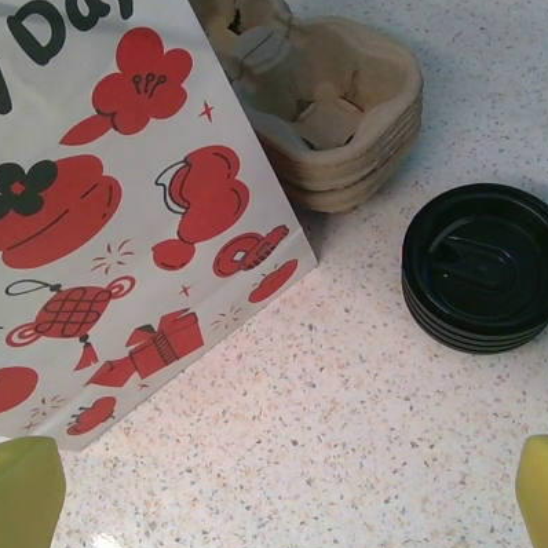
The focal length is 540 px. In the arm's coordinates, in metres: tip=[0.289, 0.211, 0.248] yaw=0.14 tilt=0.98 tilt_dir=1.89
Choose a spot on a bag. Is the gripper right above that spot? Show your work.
Bag: pixel (65, 212)
Where the gripper would land: (396, 524)
Offset right in the picture: about -0.106 m
Offset up in the picture: about 0.107 m
Picture right, in the arm's axes = (cos(yaw), sin(yaw)) = (cos(0.14), sin(0.14)) = (0.990, 0.140)
Picture up, in the arm's axes = (-sin(yaw), cos(yaw)) = (-0.140, 0.990)
Move = offset right * picture right + offset up * picture up = -0.106 * (0.990, 0.140) + 0.107 * (-0.140, 0.990) = (-0.120, 0.091) m
Target = tip + move = (0.289, 0.211) + (-0.120, 0.091) = (0.169, 0.302) m
Length of the move = sqrt((-0.120)^2 + 0.091^2) = 0.151 m
Lined up (within 0.02 m)? 0.151 >= 0.02, so no
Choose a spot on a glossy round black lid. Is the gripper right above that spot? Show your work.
Glossy round black lid: pixel (490, 256)
Where the gripper would land: (396, 524)
Offset right in the picture: about 0.069 m
Offset up in the picture: about 0.133 m
Picture right, in the arm's axes = (cos(yaw), sin(yaw)) = (cos(0.14), sin(0.14)) = (0.990, 0.140)
Picture up, in the arm's axes = (-sin(yaw), cos(yaw)) = (-0.140, 0.990)
Move = offset right * picture right + offset up * picture up = 0.069 * (0.990, 0.140) + 0.133 * (-0.140, 0.990) = (0.050, 0.141) m
Target = tip + move = (0.289, 0.211) + (0.050, 0.141) = (0.339, 0.352) m
Length of the move = sqrt(0.050^2 + 0.141^2) = 0.150 m
Lined up (within 0.02 m)? 0.150 >= 0.02, so no
